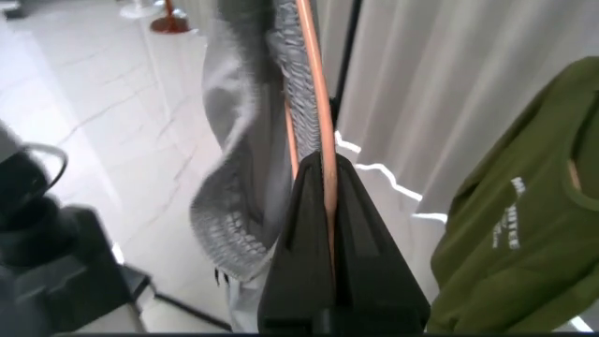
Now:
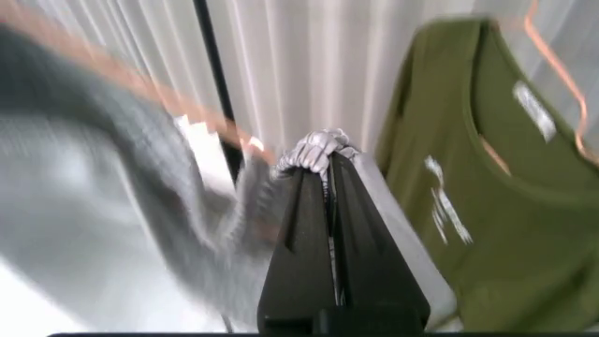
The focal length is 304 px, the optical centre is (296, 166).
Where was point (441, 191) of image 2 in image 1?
[513, 206]
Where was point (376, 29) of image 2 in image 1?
[493, 58]
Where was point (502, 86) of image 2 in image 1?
out of view
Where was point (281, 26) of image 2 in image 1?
[400, 33]
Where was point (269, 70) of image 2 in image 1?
[372, 70]
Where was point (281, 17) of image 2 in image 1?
[403, 24]
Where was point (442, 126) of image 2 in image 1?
[537, 147]
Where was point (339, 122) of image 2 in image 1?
[421, 137]
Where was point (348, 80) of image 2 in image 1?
[446, 100]
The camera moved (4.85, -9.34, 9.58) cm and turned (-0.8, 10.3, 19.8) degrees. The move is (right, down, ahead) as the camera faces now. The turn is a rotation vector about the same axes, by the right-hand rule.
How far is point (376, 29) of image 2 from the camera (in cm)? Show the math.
Same point in image 1: (493, 58)
Lens distortion: small
Corrected for the turn = (493, 58) rotated by (0.8, -10.3, -19.8) degrees = (381, 15)
Parallax in y = 15 - 29 = -14 px
Pixels from centre = 15 - 166 = -151 px
Depth = (focal length · move down - pixels from centre · move ahead) / parallax = (304 · (-9.34) - (-151) · 9.58) / (-14) = (-2839.36 - (-1446.58)) / (-14) = -1392.78 / (-14) = 99.5 cm
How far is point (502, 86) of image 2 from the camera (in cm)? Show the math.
Same point in image 1: out of view, so can't triangulate
Depth by eye ≈ 33.8 cm
